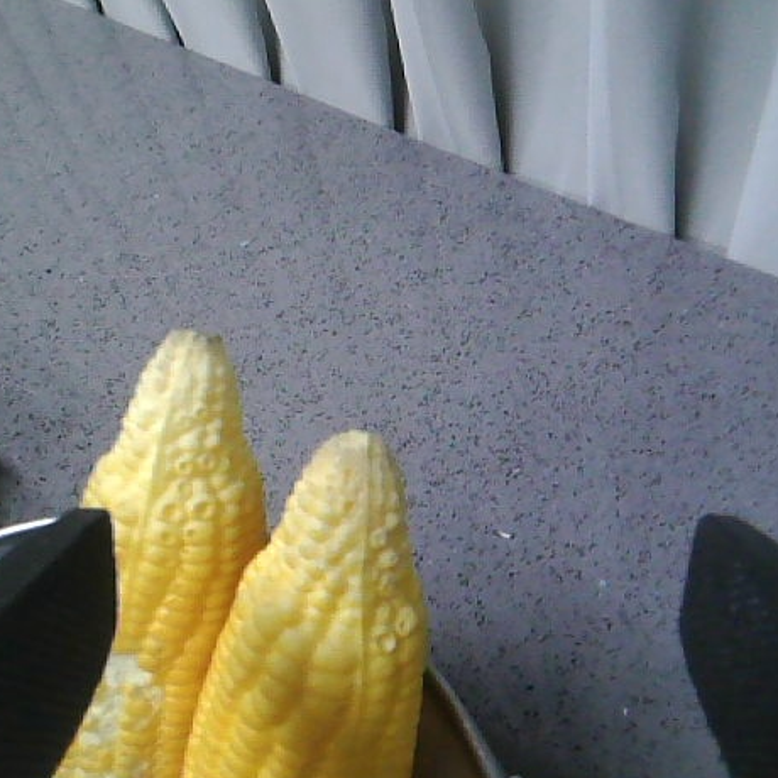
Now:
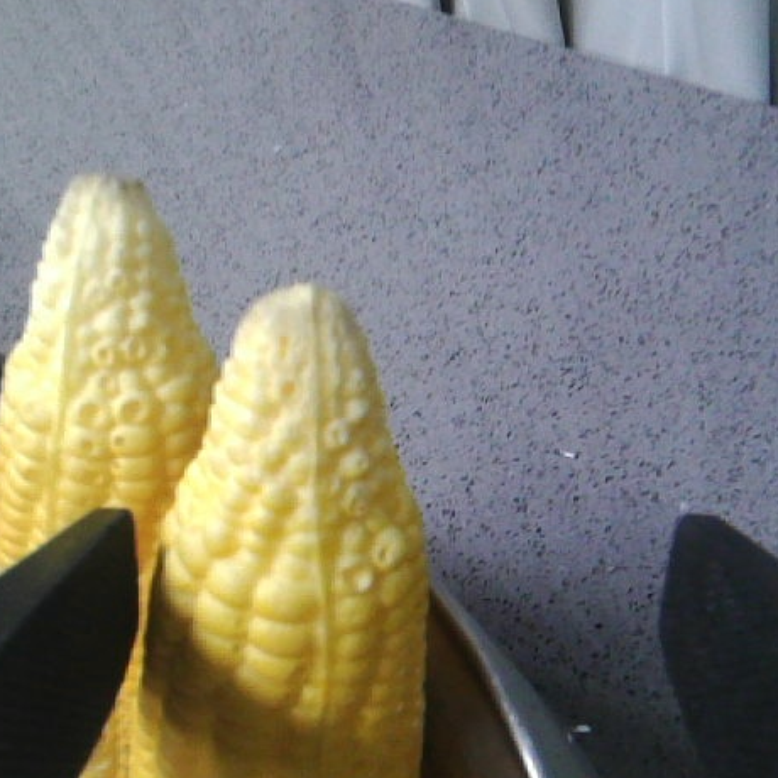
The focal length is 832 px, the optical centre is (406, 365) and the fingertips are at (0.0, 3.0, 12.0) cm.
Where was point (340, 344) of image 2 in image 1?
[384, 474]
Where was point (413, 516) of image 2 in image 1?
[420, 597]
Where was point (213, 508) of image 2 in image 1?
[284, 589]
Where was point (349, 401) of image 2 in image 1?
[387, 515]
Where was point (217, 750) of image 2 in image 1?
[271, 769]
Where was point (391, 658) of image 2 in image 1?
[402, 704]
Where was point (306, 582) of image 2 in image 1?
[351, 645]
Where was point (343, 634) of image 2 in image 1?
[373, 684]
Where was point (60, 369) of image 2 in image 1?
[149, 477]
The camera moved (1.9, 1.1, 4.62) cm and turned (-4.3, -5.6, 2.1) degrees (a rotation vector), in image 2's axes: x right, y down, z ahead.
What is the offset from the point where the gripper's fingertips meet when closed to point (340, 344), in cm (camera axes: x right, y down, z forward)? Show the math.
Same point in image 1: (384, 474)
Lens distortion: small
Corrected for the turn = (384, 474) rotated by (4.3, 5.6, -2.1) degrees = (468, 410)
Shift in x = 468 - 340 = 128 px
Pixels from centre = 468 - 406 = 62 px
Depth = (focal length * move right - pixels from centre * move ahead) / shift = (832 * 1.9 - 62 * 4.62) / 128 = (1580.8 - 286.44) / 128 = 1294.36 / 128 = 10.1 cm
Right of the camera = (x - centre x) * depth / focal length = (340 - 406) * 10.1 / 832 = -0.8 cm
Down from the camera = (y - centre y) * depth / focal length = (344 - 365) * 10.1 / 832 = -0.3 cm
Offset = (right, down, depth) - fingertips = (-0.8, -0.3, 10.1) - (0.0, 3.0, 12.0) = (-0.8, -3.3, -1.9) cm
Is that point where the fingertips would close? no
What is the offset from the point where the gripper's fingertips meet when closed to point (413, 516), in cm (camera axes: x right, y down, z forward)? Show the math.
Same point in image 1: (420, 597)
Lens distortion: small
Corrected for the turn = (420, 597) rotated by (4.3, 5.6, -2.1) degrees = (508, 530)
Shift in x = 508 - 413 = 95 px
Pixels from centre = 508 - 406 = 102 px
Depth = (focal length * move right - pixels from centre * move ahead) / shift = (832 * 1.9 - 102 * 4.62) / 95 = (1580.8 - 471.24) / 95 = 1109.56 / 95 = 11.7 cm
Right of the camera = (x - centre x) * depth / focal length = (413 - 406) * 11.7 / 832 = 0.1 cm
Down from the camera = (y - centre y) * depth / focal length = (516 - 365) * 11.7 / 832 = 2.1 cm
Offset = (right, down, depth) - fingertips = (0.1, 2.1, 11.7) - (0.0, 3.0, 12.0) = (0.1, -0.9, -0.3) cm
Is that point where the fingertips would close? yes
